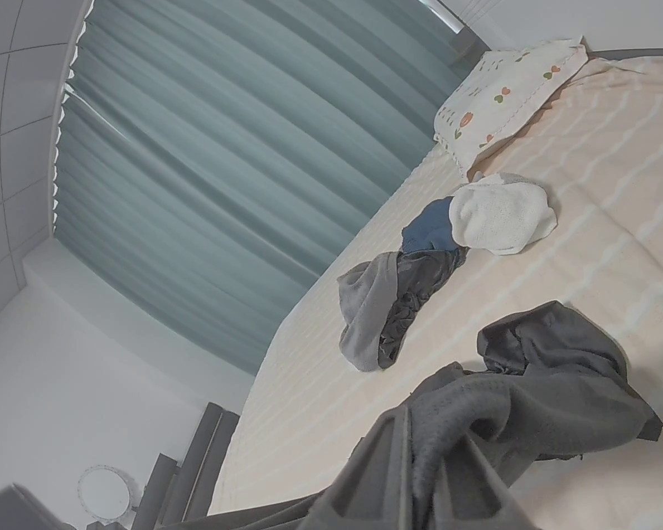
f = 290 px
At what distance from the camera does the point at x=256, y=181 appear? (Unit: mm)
1813 millimetres.
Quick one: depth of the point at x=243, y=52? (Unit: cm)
139 centimetres.
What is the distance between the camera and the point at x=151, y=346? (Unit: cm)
268 centimetres.
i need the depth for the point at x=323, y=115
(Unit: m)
1.50 metres.
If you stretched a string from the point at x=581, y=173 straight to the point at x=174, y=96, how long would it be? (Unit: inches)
82 inches.
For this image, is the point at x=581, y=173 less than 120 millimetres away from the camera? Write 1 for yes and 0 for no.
0
